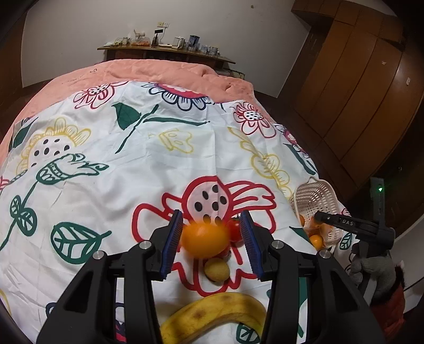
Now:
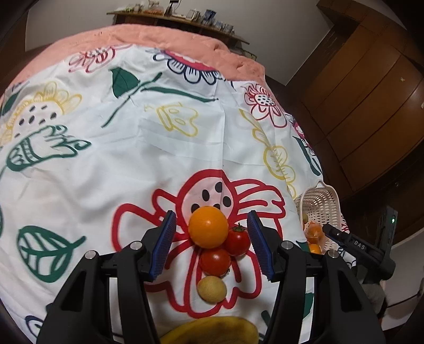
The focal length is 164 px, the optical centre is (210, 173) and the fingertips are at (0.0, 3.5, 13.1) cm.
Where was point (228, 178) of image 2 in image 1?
[222, 182]
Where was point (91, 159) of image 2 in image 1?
[112, 175]
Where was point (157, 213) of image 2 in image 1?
[166, 211]
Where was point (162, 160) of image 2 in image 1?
[167, 172]
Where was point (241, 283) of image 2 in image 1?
[243, 265]
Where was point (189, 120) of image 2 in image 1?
[185, 140]
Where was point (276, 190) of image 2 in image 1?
[265, 187]
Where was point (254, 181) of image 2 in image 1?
[245, 182]
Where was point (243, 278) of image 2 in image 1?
[244, 261]
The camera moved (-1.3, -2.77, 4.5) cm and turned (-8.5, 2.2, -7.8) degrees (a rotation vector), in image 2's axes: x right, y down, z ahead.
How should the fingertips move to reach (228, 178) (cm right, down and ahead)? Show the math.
Match in image 1: (222, 182)
Lens distortion: small
With the camera's turn undone = (222, 182) rotated by (8.5, -2.2, 7.8) degrees = (216, 159)
Shift in y = 159 − 178 = -19 px
Pixels from centre = 159 − 173 = -14 px
Depth = (focal length × move down − pixels from centre × move ahead) ÷ shift = (164 × (-2.77) − (-14) × 4.5) ÷ (-19) = (-454.28 − (-63)) ÷ (-19) = -391.28 ÷ (-19) = 20.6 cm
Right of the camera = (x − centre x) × depth ÷ focal length = (228 − 210) × 20.6 ÷ 164 = 2.3 cm
Down from the camera = (y − centre y) × depth ÷ focal length = (178 − 173) × 20.6 ÷ 164 = 0.6 cm
From the fingertips = (right, down, depth) − fingertips = (2.3, 0.6, 20.6) − (0.0, 3.5, 13.1) = (2.3, -2.9, 7.5) cm
Is that point where the fingertips would close? no
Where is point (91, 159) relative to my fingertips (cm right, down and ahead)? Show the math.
Match in image 1: (112, 175)
Lens distortion: noticeable, but triangulation still works here
With the camera's turn undone = (112, 175) rotated by (8.5, -2.2, 7.8) degrees = (104, 136)
Shift in y = 136 − 159 = -23 px
Pixels from centre = 136 − 173 = -37 px
Depth = (focal length × move down − pixels from centre × move ahead) ÷ shift = (164 × (-2.77) − (-37) × 4.5) ÷ (-23) = (-454.28 − (-166.5)) ÷ (-23) = -287.78 ÷ (-23) = 12.5 cm
Right of the camera ≈ -11.3 cm
Down from the camera ≈ -1.3 cm
From the fingertips = (right, down, depth) − fingertips = (-11.3, -1.3, 12.5) − (0.0, 3.5, 13.1) = (-11.3, -4.8, -0.6) cm
Is that point where the fingertips would close? no
